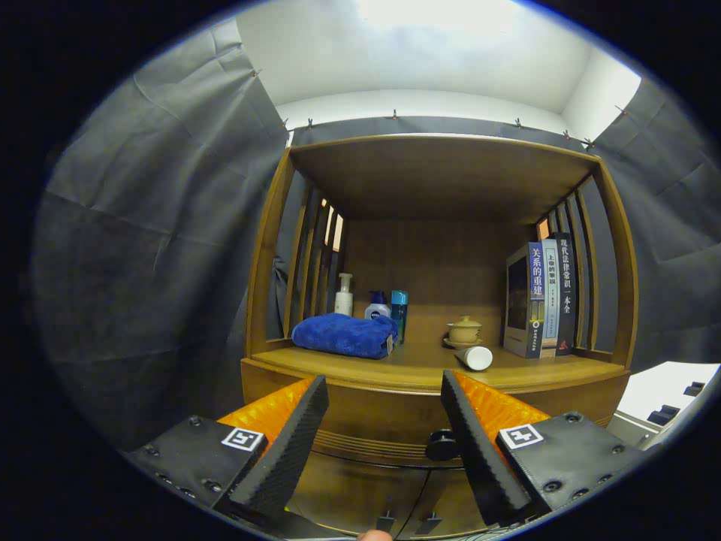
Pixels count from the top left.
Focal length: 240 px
Depth to point (567, 351), please. I need it in cm. Roughly is fine.
Answer: approximately 31 centimeters
Find the folded blue towel and give the pixel.
Answer: (347, 334)
Would point (333, 201) be more than 79 centimeters from the camera in this shot?
Answer: no
